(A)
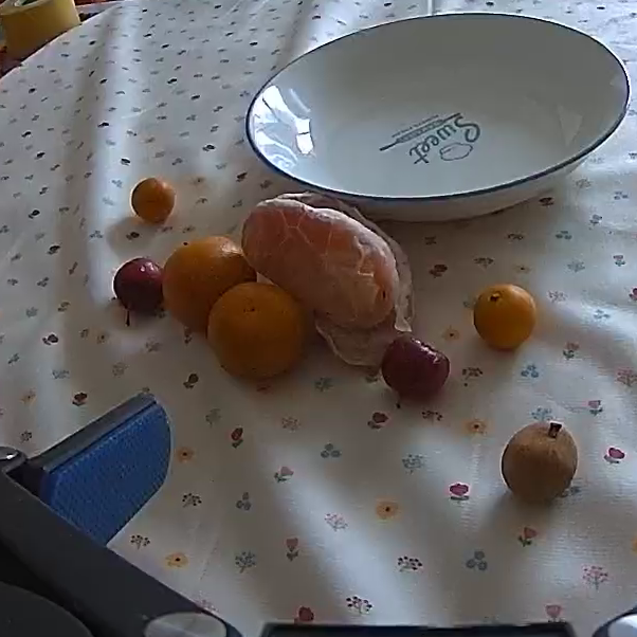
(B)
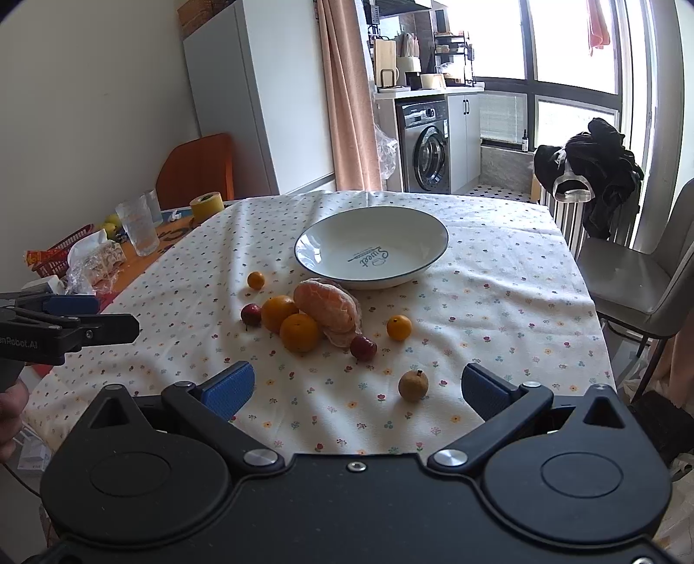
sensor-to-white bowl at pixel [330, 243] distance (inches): 19.0
